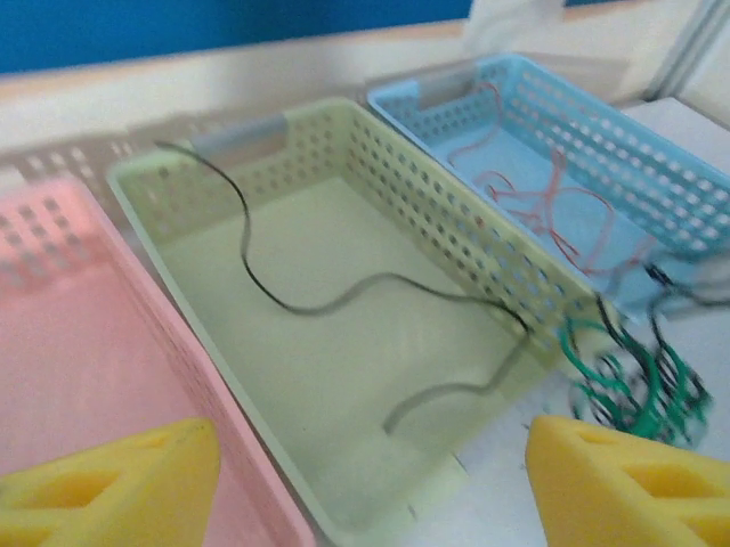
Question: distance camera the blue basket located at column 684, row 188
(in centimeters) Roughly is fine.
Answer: Approx. 40 centimeters.

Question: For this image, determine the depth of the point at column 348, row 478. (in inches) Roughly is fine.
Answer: Approx. 11 inches.

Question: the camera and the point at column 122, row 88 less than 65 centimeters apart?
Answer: Yes.

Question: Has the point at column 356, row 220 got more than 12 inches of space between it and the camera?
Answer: Yes.

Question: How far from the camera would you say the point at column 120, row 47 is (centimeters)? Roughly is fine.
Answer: Approx. 31 centimeters.

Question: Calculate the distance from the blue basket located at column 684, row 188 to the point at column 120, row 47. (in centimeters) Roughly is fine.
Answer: Approx. 47 centimeters.

